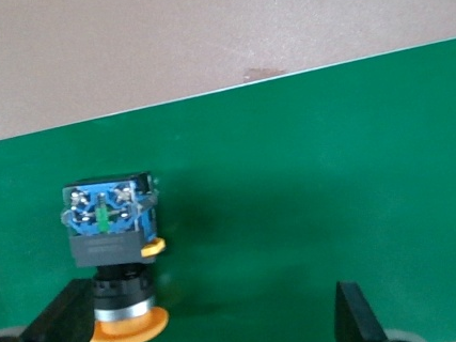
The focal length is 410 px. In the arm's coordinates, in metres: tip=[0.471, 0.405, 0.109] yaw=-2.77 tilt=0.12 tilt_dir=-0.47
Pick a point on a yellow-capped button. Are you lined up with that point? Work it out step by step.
Yellow-capped button: pixel (116, 258)
Spot straight below the gripper: (230, 256)
Offset right in the image ≈ -0.045 m
Offset up in the image ≈ 0.011 m
Image right, in the arm's axes = (cos(yaw), sin(yaw)) = (cos(-2.77), sin(-2.77)) = (-0.932, -0.363)
Image up, in the arm's axes = (-sin(yaw), cos(yaw)) = (0.363, -0.932)
Move = offset right × image right + offset up × image up = -0.045 × (-0.932, -0.363) + 0.011 × (0.363, -0.932) = (0.046, 0.006) m
Goal = tip + move = (0.471, 0.405) + (0.046, 0.006) = (0.517, 0.411) m
Length of the move = √(0.046² + 0.006²) = 0.046 m
Lined up (within 0.02 m)? 0.046 ≥ 0.02, so no
